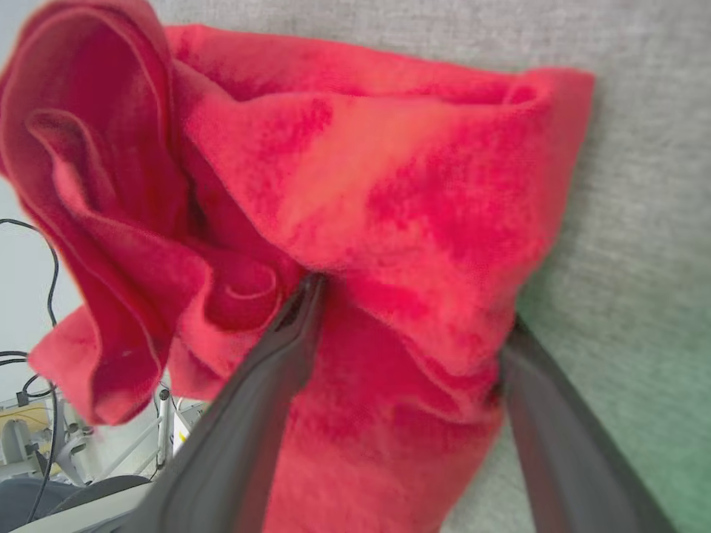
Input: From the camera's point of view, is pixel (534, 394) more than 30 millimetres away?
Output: yep
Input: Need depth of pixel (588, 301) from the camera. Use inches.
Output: 2.6 inches from the camera.
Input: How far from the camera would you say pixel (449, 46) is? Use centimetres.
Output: About 7.2 centimetres from the camera.
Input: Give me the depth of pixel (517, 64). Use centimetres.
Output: Close to 6.4 centimetres.
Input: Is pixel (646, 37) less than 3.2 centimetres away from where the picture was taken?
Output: nope
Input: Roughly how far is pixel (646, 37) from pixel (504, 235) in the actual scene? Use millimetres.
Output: Close to 38 millimetres.
